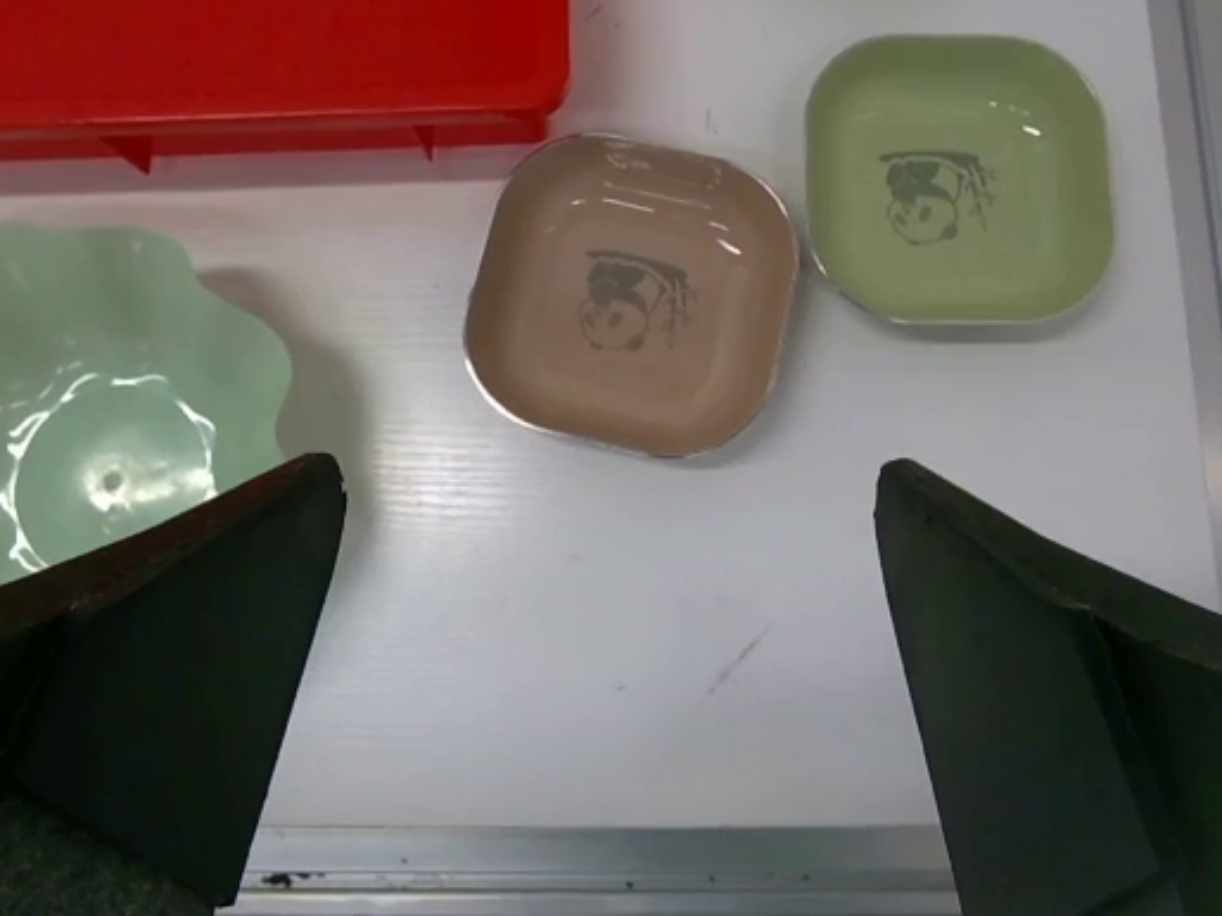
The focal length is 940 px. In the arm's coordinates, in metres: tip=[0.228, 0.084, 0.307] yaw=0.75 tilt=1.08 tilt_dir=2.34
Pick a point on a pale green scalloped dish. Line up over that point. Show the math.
Pale green scalloped dish: at (62, 395)
Spot straight below the gripper: (659, 530)
Offset right in the picture ~ -0.292 m
Offset up in the picture ~ 0.063 m
Picture right, in the arm's axes = (cos(yaw), sin(yaw)) = (cos(0.75), sin(0.75)) = (0.732, 0.682)
Picture up, in the arm's axes = (-sin(yaw), cos(yaw)) = (-0.682, 0.732)
Move = offset right * picture right + offset up * picture up = -0.292 * (0.732, 0.682) + 0.063 * (-0.682, 0.732) = (-0.257, -0.153) m
New position = tip + move = (0.228, 0.084) + (-0.257, -0.153) = (-0.029, -0.069) m
Distance to move = sqrt((-0.257)**2 + (-0.153)**2) = 0.299 m
Lined up before moving (within 0.02 m)? 0.299 >= 0.02, so no
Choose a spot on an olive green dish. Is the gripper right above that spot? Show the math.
Olive green dish: at (959, 150)
Spot straight below the gripper: (659, 530)
Offset right in the picture ~ 0.152 m
Offset up in the picture ~ 0.188 m
Picture right, in the arm's axes = (cos(yaw), sin(yaw)) = (cos(0.75), sin(0.75)) = (0.732, 0.682)
Picture up, in the arm's axes = (-sin(yaw), cos(yaw)) = (-0.682, 0.732)
Move = offset right * picture right + offset up * picture up = 0.152 * (0.732, 0.682) + 0.188 * (-0.682, 0.732) = (-0.017, 0.241) m
New position = tip + move = (0.228, 0.084) + (-0.017, 0.241) = (0.211, 0.325) m
Distance to move = sqrt((-0.017)**2 + 0.241**2) = 0.242 m
Lined up (within 0.02 m)? 0.242 >= 0.02, so no
